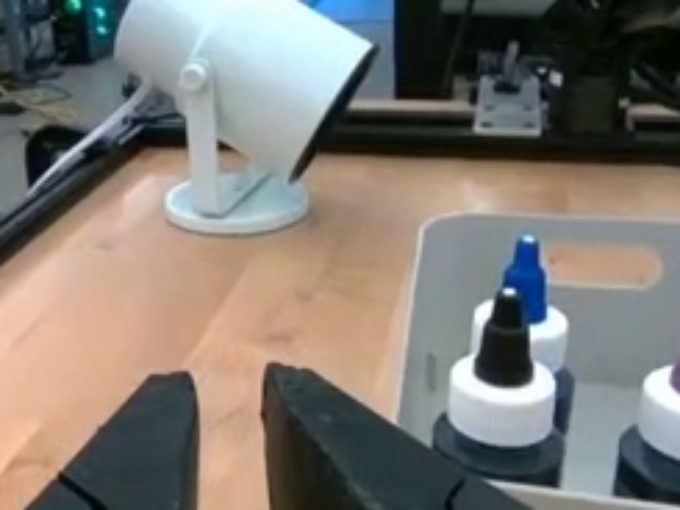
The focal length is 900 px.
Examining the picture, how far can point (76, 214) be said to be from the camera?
2.120 ft

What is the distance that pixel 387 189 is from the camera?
2.297 ft

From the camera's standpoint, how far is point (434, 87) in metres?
1.168

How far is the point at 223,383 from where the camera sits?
1.469ft

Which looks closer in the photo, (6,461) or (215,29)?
(6,461)

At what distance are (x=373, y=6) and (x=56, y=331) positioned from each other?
2.764ft

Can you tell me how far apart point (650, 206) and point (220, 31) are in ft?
1.045

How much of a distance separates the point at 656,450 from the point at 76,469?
0.213m

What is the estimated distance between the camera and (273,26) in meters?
0.576

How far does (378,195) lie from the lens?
2.257 ft

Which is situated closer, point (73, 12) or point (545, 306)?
point (545, 306)

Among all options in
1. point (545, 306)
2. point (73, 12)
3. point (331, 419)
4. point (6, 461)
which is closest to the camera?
point (331, 419)

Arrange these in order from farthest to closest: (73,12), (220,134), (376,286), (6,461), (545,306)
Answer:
(73,12) → (220,134) → (376,286) → (6,461) → (545,306)

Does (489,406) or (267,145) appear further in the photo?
(267,145)

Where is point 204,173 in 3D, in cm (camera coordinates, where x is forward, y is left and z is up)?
(60.3, 9.2, 5.5)

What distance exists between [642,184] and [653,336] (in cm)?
30.0

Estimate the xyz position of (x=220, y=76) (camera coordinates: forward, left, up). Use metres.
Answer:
(0.574, 0.077, 0.115)

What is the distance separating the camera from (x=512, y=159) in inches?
29.96

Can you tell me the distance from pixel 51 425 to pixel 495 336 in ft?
0.771

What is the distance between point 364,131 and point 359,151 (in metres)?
0.017

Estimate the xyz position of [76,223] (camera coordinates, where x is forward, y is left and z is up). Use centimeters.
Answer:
(63.5, 19.2, 2.3)

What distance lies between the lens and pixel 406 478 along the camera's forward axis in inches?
3.04

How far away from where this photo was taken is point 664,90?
77.4cm
